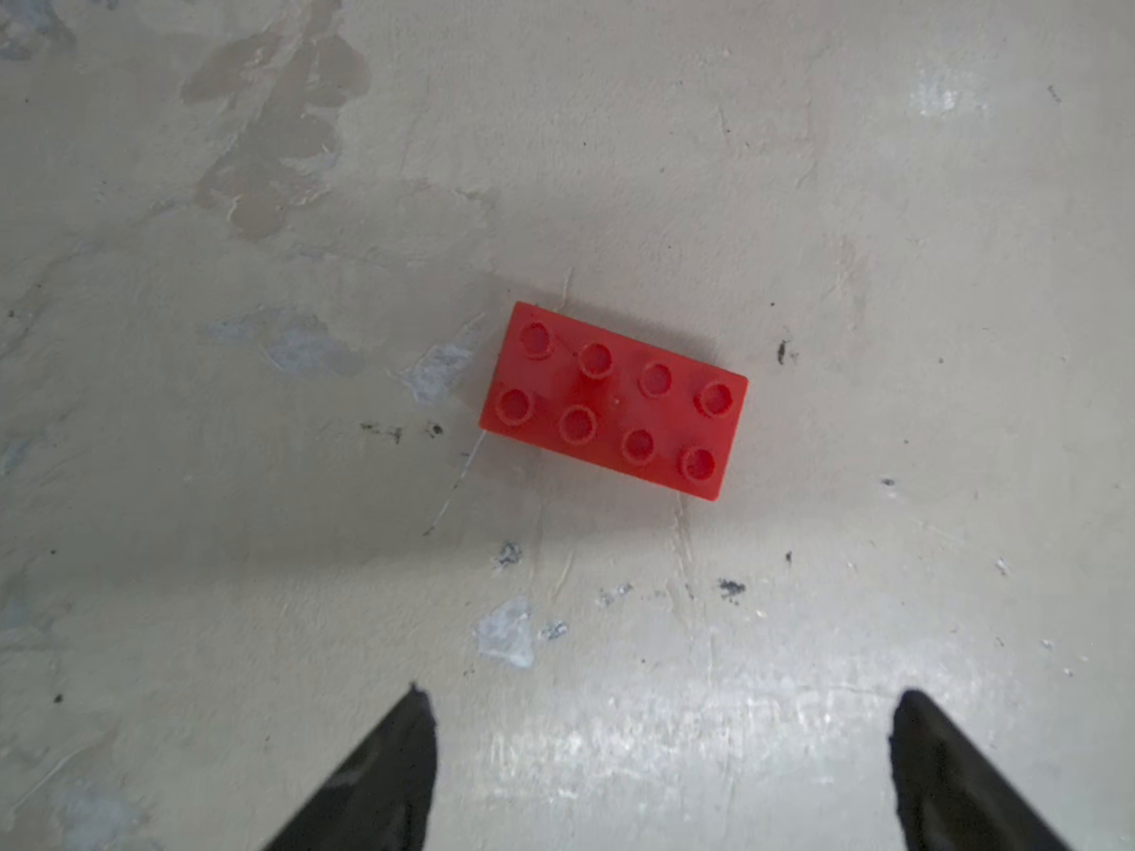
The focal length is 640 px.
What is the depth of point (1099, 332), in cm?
20.0
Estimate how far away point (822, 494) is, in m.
0.19
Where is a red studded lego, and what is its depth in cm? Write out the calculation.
Pixel: (594, 395)
Edge pixels: (497, 364), (733, 437)
Size in pixels = sqrt((733 - 497)^2 + (437 - 364)^2) = 247 px
Physical size ≈ 6.3 cm
Distance = focal length * physical size / size in pixels = 640 * 6.3 / 247 = 16.3 cm
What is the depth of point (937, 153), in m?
0.20
